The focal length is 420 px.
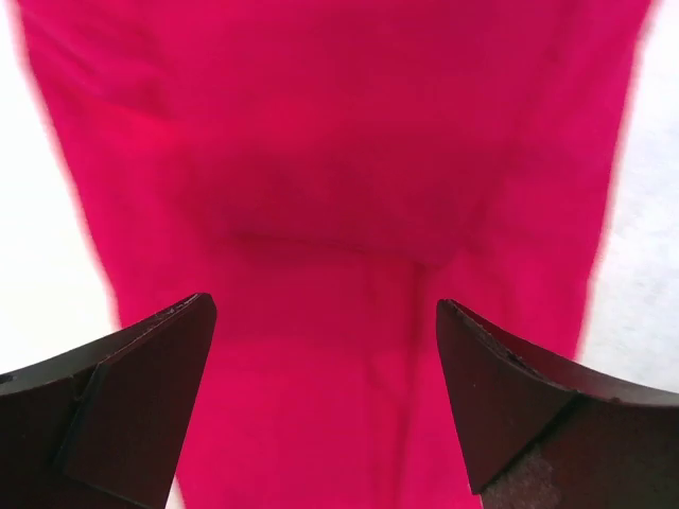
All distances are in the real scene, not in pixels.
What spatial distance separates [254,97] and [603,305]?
195 mm

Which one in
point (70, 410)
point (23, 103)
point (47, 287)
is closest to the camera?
point (70, 410)

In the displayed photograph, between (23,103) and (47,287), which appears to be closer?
(23,103)

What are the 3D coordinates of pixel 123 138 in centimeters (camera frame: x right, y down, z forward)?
(-7.2, -4.1, 13.9)

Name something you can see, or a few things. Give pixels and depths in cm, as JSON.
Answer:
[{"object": "red cloth", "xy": [329, 159], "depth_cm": 13.8}]

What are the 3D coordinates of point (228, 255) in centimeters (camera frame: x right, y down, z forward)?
(-3.9, -0.2, 15.1)

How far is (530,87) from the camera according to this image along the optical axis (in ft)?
0.451

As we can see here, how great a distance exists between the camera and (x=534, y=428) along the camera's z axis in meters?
0.075

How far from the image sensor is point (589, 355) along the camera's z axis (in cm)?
22.2

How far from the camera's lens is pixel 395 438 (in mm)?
176

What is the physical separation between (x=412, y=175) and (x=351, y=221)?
2.6 cm

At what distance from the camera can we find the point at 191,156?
138 mm

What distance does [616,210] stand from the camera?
0.190m

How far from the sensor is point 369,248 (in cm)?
15.2

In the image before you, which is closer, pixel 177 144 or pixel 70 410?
pixel 70 410

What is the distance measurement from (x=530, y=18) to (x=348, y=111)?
0.210 ft

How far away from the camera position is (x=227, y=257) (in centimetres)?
15.1
